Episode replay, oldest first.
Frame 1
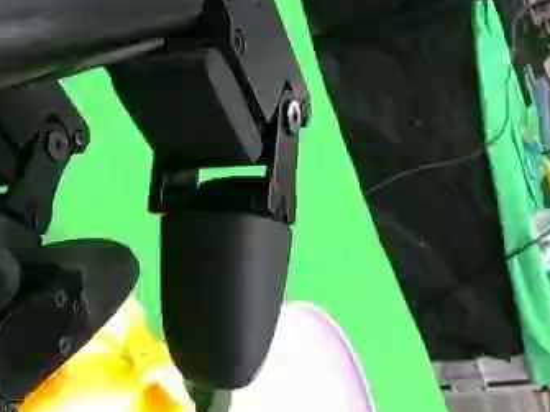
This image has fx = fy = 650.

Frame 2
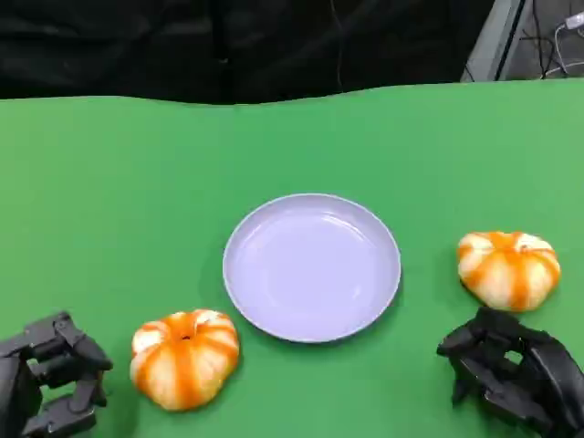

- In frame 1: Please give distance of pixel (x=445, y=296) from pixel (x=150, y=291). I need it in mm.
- ~903 millimetres
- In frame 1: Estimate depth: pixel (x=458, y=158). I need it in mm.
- ~999 millimetres
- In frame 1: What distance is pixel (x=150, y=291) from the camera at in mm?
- ~280 millimetres
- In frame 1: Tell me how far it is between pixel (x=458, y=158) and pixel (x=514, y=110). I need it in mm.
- ~175 millimetres
